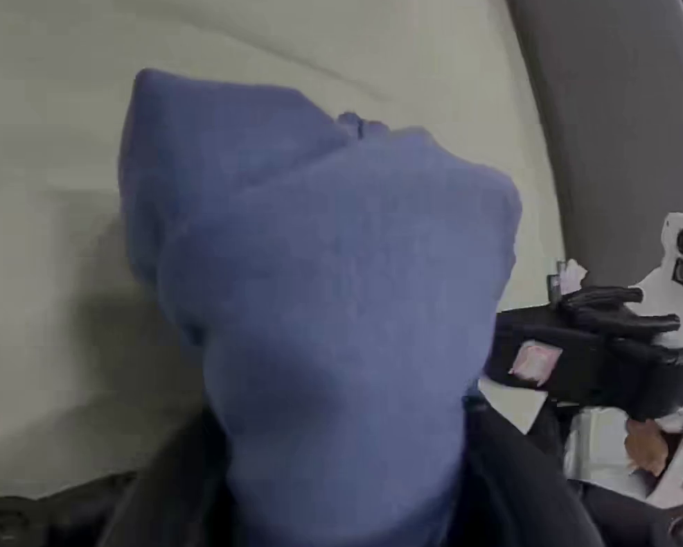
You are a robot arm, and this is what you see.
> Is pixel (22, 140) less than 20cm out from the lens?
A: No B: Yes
B: Yes
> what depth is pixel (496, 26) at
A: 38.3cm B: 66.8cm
B: 66.8cm
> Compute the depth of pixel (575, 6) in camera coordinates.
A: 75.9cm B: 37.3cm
A: 75.9cm
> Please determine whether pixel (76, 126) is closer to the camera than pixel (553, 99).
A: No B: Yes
B: Yes
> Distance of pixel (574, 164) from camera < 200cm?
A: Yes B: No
A: Yes
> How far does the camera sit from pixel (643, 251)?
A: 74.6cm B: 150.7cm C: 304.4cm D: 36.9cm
A: 74.6cm
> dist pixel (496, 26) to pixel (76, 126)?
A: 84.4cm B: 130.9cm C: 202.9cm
A: 84.4cm
